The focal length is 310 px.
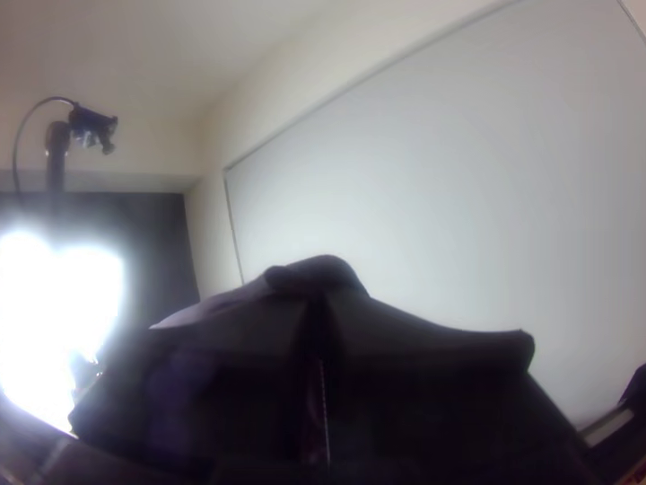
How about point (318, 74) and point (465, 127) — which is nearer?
point (465, 127)

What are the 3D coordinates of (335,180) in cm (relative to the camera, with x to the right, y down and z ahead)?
(4.2, -21.6, 105.7)

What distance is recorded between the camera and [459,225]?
80.0 centimetres

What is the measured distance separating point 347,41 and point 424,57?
1.026 feet

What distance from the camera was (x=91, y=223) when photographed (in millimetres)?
1508

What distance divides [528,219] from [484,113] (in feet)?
1.02

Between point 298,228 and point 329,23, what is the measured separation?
2.692ft

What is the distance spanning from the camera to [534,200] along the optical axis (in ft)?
2.16

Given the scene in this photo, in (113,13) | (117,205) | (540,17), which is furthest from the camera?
(117,205)

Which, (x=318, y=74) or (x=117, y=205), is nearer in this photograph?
(x=318, y=74)

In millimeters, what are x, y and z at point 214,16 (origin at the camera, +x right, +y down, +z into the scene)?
(-429, -871, 913)

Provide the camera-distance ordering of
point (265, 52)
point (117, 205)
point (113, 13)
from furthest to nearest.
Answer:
point (117, 205) > point (265, 52) > point (113, 13)

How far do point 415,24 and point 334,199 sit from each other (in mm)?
666

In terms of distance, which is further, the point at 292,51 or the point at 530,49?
the point at 292,51

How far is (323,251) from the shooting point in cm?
112.2

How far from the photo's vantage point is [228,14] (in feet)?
3.02

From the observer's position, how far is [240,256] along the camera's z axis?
57.83 inches

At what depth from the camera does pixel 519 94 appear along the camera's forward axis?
24.92 inches

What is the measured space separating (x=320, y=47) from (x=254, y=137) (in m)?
0.50

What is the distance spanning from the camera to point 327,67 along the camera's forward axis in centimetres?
100.3

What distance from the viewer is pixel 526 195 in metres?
0.67

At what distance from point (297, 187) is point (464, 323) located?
774mm

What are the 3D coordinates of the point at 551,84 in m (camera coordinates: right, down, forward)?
(0.612, -0.392, 0.567)
